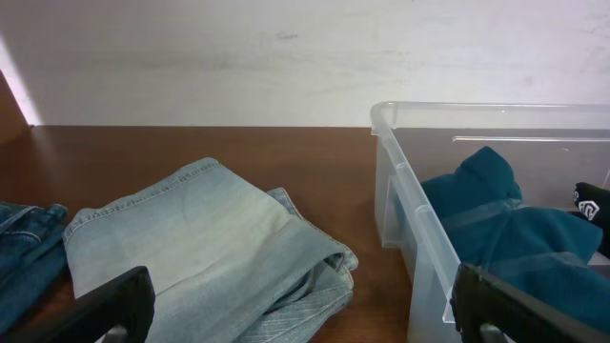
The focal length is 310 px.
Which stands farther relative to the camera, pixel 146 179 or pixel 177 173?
pixel 146 179

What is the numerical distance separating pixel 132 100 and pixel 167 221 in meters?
0.38

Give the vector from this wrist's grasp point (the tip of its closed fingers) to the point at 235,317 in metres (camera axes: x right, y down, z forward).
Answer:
(-0.049, 0.070, 0.124)

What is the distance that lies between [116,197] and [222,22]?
1.080 feet

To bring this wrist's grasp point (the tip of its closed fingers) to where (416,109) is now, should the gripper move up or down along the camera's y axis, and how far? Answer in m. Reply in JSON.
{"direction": "up", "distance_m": 0.103}

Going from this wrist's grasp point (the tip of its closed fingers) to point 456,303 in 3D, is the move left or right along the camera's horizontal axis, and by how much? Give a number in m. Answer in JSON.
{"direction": "right", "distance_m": 0.047}

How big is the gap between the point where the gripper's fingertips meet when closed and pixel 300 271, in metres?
0.15

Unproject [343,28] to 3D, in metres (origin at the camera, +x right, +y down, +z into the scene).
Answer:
(0.064, -0.247, 0.528)

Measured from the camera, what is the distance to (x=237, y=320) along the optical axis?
21.7 centimetres

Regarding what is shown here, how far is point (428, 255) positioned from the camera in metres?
0.18

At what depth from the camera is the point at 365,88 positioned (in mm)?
578

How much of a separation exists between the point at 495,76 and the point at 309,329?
571 millimetres

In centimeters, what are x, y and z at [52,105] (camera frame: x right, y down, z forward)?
(-49.3, -13.1, 59.5)

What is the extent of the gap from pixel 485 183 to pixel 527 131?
0.388 ft

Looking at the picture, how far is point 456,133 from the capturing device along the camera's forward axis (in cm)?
35.1

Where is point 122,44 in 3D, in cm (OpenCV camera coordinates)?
(-32.4, -22.6, 54.0)

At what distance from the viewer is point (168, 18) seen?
0.52m

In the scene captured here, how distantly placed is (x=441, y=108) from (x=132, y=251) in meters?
0.35

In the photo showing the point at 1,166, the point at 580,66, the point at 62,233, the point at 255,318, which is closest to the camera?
the point at 255,318

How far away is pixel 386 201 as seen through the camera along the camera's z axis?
308mm

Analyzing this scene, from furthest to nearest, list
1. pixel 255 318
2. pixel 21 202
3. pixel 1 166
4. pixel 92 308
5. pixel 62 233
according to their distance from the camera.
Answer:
1. pixel 1 166
2. pixel 21 202
3. pixel 62 233
4. pixel 255 318
5. pixel 92 308

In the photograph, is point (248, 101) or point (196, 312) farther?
point (248, 101)

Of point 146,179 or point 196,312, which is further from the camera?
point 146,179

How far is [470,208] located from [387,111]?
12.8 cm

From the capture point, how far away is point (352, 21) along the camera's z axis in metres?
0.52

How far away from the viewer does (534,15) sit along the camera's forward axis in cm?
51.7

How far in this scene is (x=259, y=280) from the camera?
0.800ft
